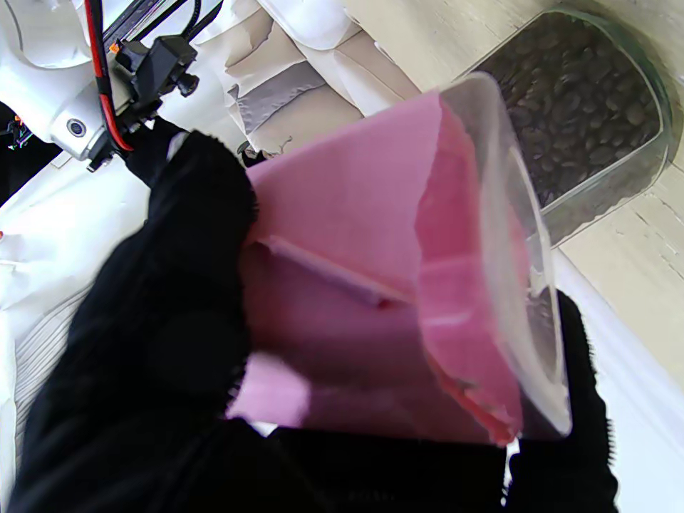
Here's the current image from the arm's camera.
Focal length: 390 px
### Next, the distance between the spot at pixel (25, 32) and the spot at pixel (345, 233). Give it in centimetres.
approx. 27.2cm

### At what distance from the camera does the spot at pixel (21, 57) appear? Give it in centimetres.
approx. 23.5cm

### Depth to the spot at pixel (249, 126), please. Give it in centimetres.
approx. 84.2cm

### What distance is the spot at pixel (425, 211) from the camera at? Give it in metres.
approx. 0.070m

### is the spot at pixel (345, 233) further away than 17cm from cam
nope

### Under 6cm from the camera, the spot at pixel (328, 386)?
nope

